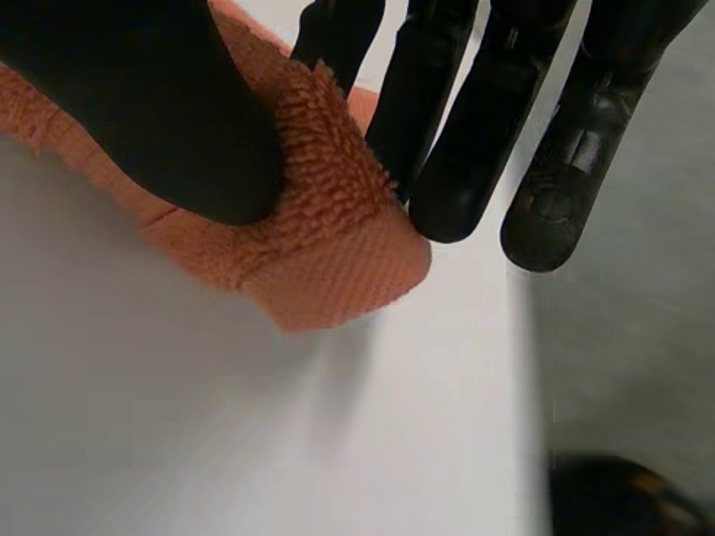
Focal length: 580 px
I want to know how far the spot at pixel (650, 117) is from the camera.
63.2cm
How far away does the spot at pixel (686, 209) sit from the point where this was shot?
68.7cm
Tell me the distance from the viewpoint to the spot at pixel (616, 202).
70.3cm
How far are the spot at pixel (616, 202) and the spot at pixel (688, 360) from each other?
30.1cm
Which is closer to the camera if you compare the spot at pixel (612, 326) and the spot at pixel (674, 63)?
The spot at pixel (674, 63)
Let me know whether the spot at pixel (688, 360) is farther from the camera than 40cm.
Yep
